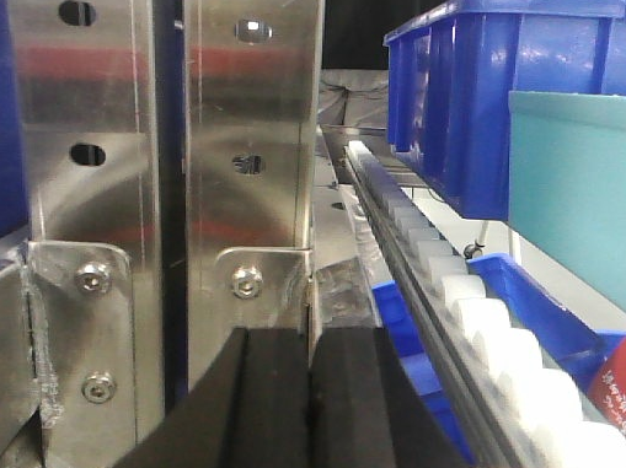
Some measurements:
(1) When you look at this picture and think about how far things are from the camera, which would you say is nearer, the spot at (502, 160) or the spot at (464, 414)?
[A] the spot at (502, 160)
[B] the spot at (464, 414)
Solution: B
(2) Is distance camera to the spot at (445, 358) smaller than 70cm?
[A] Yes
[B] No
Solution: A
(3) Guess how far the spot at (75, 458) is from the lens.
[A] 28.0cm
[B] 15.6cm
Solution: A
